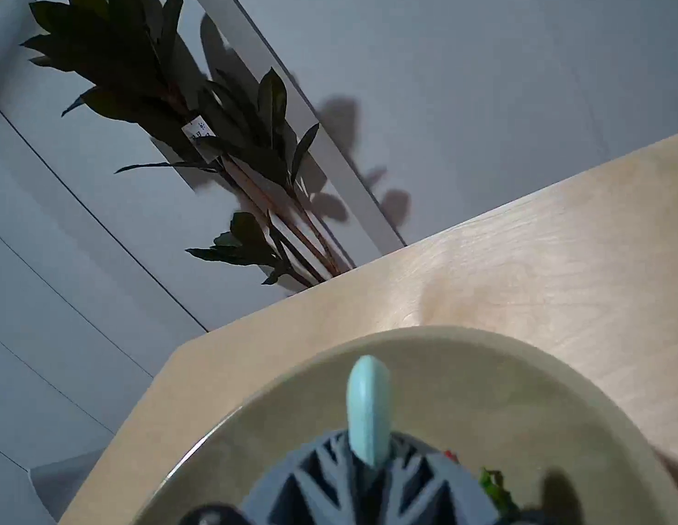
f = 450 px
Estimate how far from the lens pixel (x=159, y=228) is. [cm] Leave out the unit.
212.1
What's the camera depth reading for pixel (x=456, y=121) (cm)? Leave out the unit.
146.5
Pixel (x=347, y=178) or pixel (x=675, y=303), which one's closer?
pixel (x=675, y=303)
